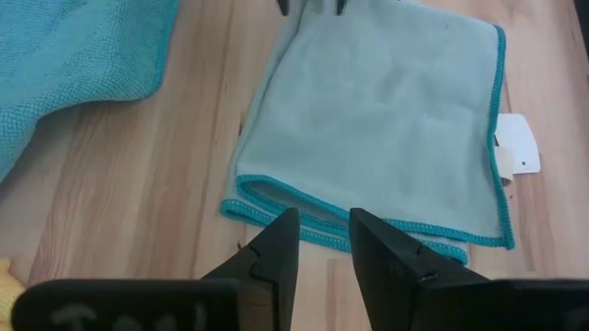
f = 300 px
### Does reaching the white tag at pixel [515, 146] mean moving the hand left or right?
Right

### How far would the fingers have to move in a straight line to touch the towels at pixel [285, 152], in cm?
About 8.9 cm

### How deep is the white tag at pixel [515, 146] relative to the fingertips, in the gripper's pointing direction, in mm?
About 128 mm

